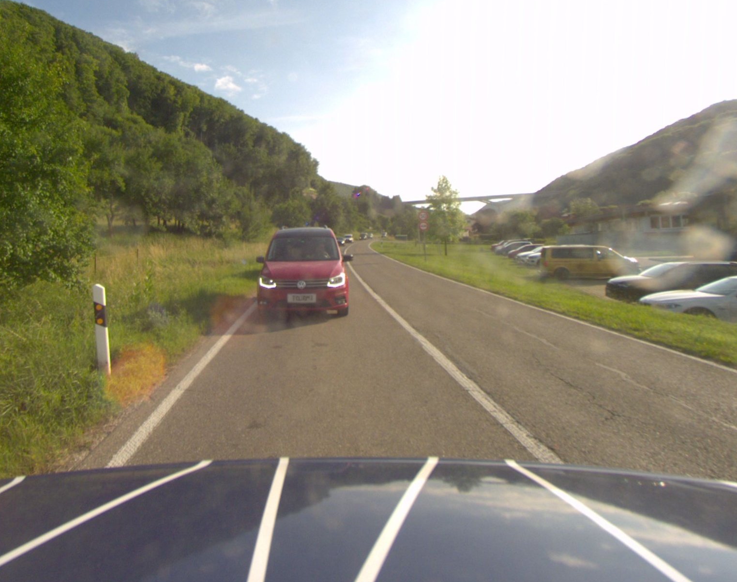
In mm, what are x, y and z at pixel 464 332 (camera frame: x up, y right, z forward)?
(-664, 1509, 8102)

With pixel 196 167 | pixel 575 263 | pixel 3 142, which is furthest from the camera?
pixel 196 167

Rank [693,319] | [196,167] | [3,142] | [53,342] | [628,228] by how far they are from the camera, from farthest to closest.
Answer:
[628,228]
[196,167]
[693,319]
[3,142]
[53,342]

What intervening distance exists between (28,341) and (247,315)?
428cm

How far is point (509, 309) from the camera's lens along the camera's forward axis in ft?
34.9

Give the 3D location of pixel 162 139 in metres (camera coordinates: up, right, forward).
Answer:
(13.02, -17.95, 34.50)

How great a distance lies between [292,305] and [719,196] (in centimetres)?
4093

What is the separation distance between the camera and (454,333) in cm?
798

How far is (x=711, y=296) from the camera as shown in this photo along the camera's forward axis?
1418 cm

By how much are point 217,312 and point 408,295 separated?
5590 millimetres

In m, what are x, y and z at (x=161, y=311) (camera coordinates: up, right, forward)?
(-0.49, -4.73, 9.39)

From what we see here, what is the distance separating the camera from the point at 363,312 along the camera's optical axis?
9.83 meters

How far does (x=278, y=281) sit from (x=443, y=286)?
814 cm

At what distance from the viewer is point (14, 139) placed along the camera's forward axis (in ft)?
25.5

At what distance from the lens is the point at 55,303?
30.8 ft

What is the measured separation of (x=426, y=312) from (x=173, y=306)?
5.75 meters

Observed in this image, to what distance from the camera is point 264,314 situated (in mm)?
7895

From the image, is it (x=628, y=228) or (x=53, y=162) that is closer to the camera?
(x=53, y=162)

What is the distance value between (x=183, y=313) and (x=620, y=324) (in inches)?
311

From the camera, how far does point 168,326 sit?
6954mm

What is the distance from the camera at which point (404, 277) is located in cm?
1807

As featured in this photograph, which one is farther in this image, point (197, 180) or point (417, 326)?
point (197, 180)

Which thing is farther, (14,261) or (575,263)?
(575,263)
